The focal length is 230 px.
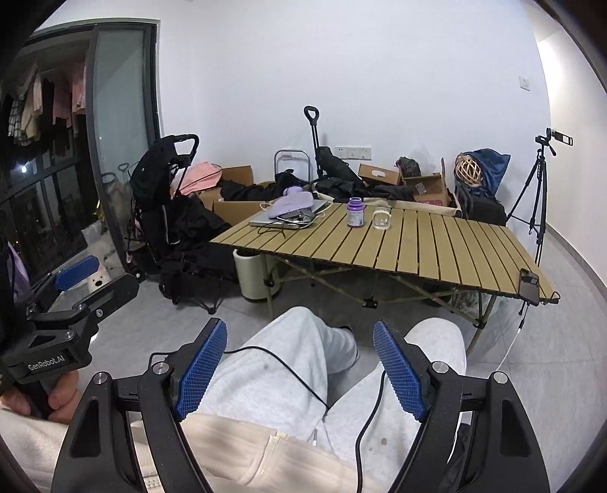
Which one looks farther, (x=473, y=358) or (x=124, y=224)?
(x=124, y=224)

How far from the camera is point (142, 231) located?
1.136 metres

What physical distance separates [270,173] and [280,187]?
57.3 centimetres

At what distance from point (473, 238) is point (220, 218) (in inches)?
49.30

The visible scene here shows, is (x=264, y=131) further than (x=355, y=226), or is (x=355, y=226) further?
(x=264, y=131)

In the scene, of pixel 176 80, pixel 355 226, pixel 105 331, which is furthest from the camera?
pixel 176 80

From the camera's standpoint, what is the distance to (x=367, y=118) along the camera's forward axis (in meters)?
1.277

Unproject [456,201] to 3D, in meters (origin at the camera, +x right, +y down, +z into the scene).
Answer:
(0.806, -0.291, 0.984)

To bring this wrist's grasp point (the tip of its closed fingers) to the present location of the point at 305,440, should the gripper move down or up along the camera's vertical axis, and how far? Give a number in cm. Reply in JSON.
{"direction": "down", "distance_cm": 19.4}

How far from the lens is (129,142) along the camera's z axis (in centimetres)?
135.0

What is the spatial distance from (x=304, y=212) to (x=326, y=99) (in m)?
1.050

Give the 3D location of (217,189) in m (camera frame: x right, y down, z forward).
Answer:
(-0.585, -0.491, 1.552)

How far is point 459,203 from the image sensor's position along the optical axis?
3.097 feet

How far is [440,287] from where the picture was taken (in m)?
0.598

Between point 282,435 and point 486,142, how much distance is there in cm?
168.1

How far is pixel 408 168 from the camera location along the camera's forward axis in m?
1.134

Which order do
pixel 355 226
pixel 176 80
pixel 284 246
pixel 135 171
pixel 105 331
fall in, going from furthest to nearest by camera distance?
pixel 176 80, pixel 105 331, pixel 135 171, pixel 355 226, pixel 284 246

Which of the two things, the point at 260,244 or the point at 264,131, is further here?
the point at 264,131

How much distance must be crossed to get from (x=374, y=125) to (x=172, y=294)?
162.0cm

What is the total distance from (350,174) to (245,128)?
0.977m

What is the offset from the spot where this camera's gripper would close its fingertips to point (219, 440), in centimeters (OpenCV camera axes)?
(-8.0, 14.2, 3.9)

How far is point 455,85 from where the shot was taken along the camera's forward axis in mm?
901

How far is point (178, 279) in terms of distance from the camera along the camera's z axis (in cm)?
111.5

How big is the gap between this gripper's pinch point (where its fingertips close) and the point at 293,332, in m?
0.343

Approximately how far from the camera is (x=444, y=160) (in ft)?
3.836

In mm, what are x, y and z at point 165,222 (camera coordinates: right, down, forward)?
(-737, -197, 1131)

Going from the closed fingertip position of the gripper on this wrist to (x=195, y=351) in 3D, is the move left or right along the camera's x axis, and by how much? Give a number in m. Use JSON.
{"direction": "left", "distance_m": 0.045}
